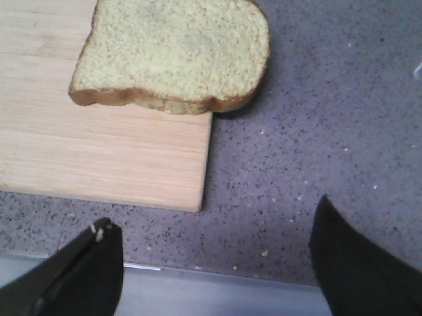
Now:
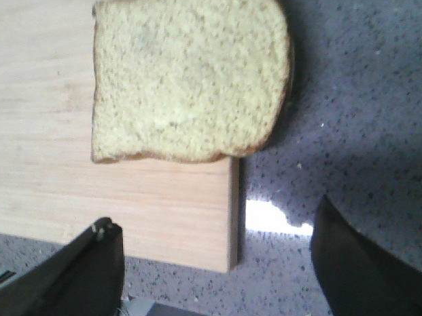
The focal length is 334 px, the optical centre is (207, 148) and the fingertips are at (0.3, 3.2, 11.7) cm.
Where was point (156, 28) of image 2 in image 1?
[163, 6]
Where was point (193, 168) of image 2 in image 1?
[174, 117]
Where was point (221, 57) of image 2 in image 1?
[219, 35]
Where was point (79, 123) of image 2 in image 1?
[47, 68]
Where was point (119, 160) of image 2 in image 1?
[100, 97]
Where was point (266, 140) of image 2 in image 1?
[251, 93]
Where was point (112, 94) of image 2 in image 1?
[108, 41]
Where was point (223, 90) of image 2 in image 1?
[219, 55]
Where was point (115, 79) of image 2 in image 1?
[113, 31]
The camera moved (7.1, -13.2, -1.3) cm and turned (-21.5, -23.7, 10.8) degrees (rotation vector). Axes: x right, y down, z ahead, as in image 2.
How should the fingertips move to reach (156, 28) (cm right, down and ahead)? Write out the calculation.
Same point in image 1: (163, 6)
Lens distortion: small
Without the rotation = (163, 6) rotated by (21.5, 23.7, -10.8) degrees = (263, -185)
Parallax in y = -185 − 28 = -213 px
Pixels from centre = -185 − 148 = -333 px
Depth = (focal length × move down − pixels from centre × move ahead) ÷ parallax = (334 × (-13.2) − (-333) × (-1.3)) ÷ (-213) = (-4408.8 − 432.9) ÷ (-213) = -4841.7 ÷ (-213) = 22.7 cm
Right of the camera = (x − centre x) × depth ÷ focal length = (156 − 207) × 22.7 ÷ 334 = -3.5 cm
Down from the camera = (y − centre y) × depth ÷ focal length = (28 − 148) × 22.7 ÷ 334 = -8.2 cm
From the fingertips = (right, down, depth) − fingertips = (-3.5, -8.2, 22.7) − (0.3, 3.2, 11.7) = (-3.8, -11.4, 11.0) cm
Is that point where the fingertips would close? no
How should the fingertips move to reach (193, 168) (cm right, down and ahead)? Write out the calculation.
Same point in image 1: (174, 117)
Lens distortion: small
Without the rotation = (174, 117) rotated by (21.5, 23.7, -10.8) degrees = (301, -33)
Parallax in y = -33 − 168 = -201 px
Pixels from centre = -33 − 148 = -181 px
Depth = (focal length × move down − pixels from centre × move ahead) ÷ parallax = (334 × (-13.2) − (-181) × (-1.3)) ÷ (-201) = (-4408.8 − 235.3) ÷ (-201) = -4644.1 ÷ (-201) = 23.1 cm
Right of the camera = (x − centre x) × depth ÷ focal length = (193 − 207) × 23.1 ÷ 334 = -1.0 cm
Down from the camera = (y − centre y) × depth ÷ focal length = (168 − 148) × 23.1 ÷ 334 = 1.4 cm
From the fingertips = (right, down, depth) − fingertips = (-1.0, 1.4, 23.1) − (0.3, 3.2, 11.7) = (-1.3, -1.8, 11.4) cm
Is that point where the fingertips would close? no
